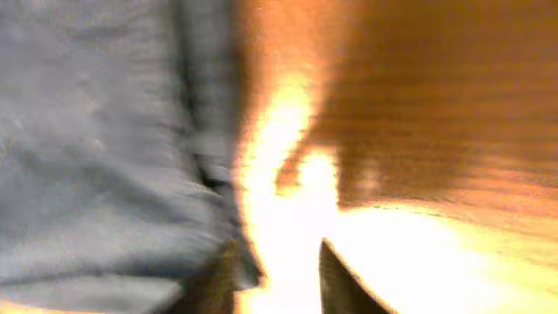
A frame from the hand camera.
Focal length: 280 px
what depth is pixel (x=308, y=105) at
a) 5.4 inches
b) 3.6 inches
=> b) 3.6 inches
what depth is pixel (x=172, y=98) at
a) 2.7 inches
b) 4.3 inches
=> b) 4.3 inches
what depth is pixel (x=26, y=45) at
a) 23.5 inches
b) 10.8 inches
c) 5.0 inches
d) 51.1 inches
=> c) 5.0 inches
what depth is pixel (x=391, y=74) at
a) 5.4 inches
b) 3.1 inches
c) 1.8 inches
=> b) 3.1 inches
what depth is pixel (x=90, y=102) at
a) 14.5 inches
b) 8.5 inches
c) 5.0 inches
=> c) 5.0 inches
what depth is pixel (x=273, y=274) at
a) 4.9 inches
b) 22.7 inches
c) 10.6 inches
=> a) 4.9 inches
